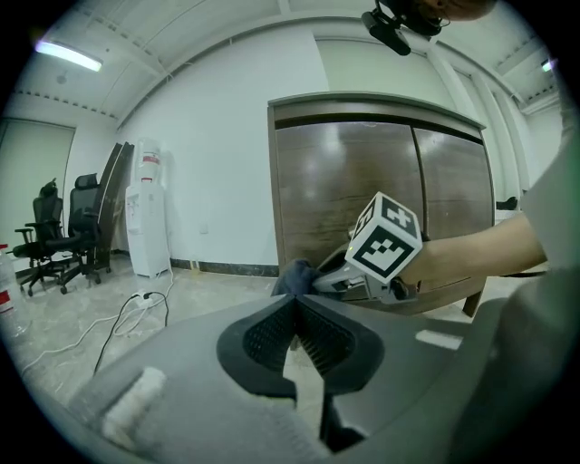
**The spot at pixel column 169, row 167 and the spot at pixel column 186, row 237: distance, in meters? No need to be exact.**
0.72

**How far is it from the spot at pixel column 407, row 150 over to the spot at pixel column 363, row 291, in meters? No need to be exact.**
0.37

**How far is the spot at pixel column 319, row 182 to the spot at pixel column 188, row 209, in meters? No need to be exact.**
1.15

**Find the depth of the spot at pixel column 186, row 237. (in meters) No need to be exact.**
1.03

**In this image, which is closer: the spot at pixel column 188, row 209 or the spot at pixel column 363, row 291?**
spot at pixel column 363, row 291

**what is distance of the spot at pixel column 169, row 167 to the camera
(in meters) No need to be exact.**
1.00

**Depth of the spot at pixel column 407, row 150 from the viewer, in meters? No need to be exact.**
0.25

